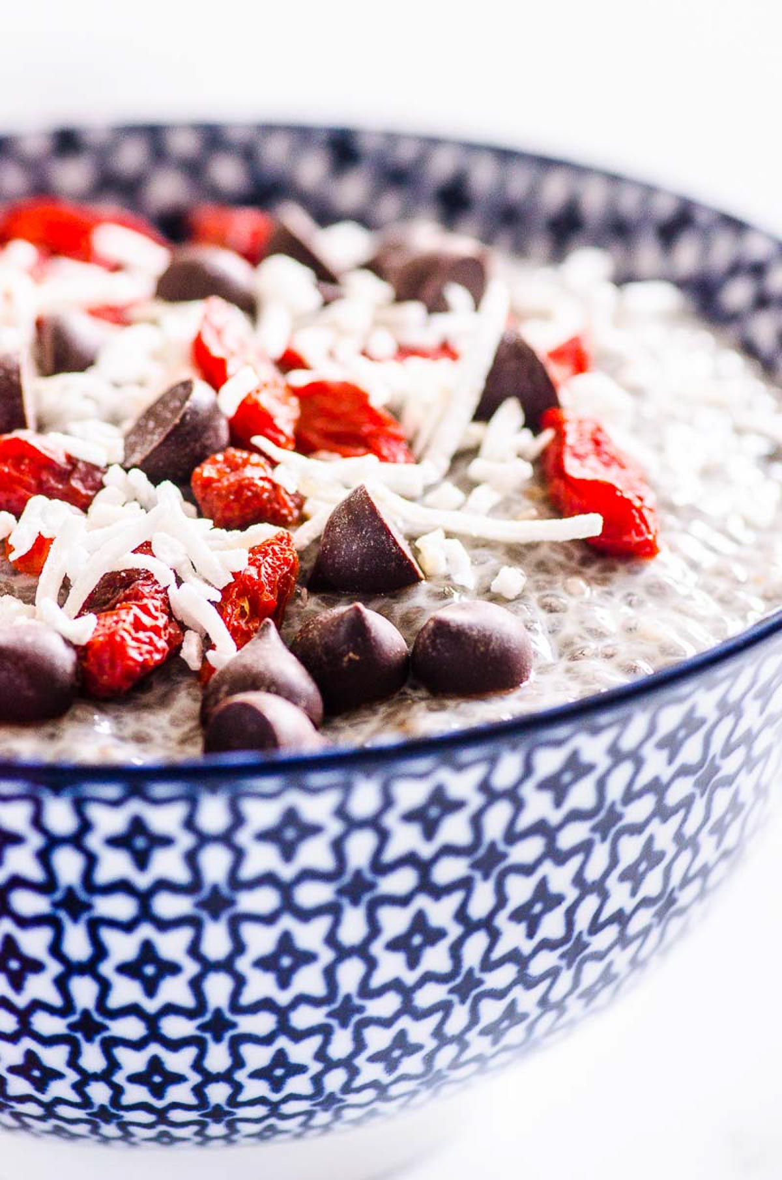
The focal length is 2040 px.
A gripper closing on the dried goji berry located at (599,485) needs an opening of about 0.3 inches.
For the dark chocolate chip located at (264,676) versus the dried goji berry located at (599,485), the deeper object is the dried goji berry.
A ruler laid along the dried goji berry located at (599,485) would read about 0.7 inches.
